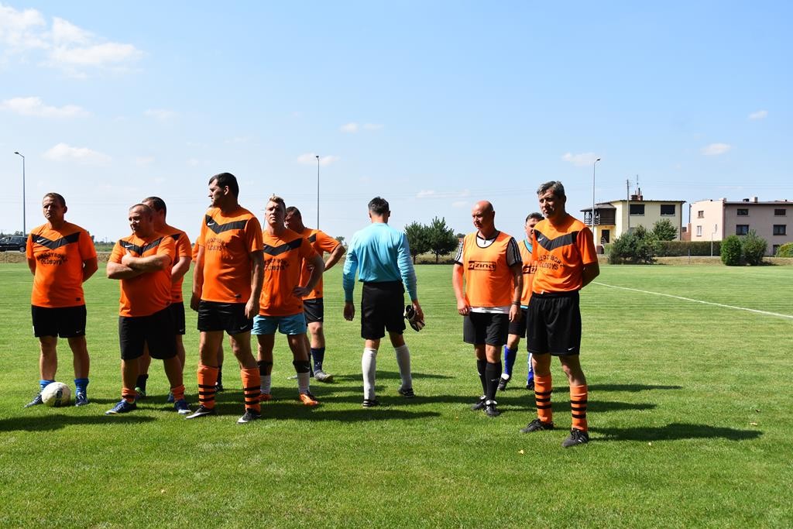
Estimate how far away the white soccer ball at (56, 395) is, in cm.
666.4
